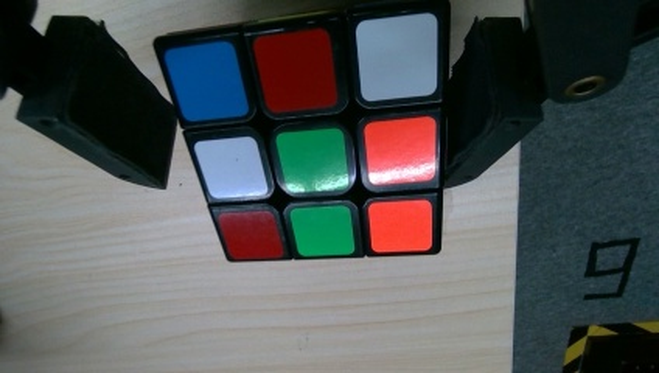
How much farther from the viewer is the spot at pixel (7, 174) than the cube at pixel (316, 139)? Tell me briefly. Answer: Around 82 millimeters deeper.
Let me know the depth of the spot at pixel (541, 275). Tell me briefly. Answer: 929 millimeters from the camera.
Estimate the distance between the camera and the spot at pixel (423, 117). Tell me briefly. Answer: Around 64 millimeters.
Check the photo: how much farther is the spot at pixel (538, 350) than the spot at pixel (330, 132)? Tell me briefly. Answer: About 1007 millimeters.
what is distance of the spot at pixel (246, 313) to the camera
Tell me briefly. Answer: About 183 millimeters from the camera.
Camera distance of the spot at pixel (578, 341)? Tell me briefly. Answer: About 1038 millimeters.
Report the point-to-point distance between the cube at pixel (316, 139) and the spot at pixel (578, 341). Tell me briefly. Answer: approx 1334 millimeters
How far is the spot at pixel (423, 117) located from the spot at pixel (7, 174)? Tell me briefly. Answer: Best guess: 187 millimeters.
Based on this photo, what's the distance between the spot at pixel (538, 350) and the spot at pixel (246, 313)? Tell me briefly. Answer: They're about 1234 millimeters apart.
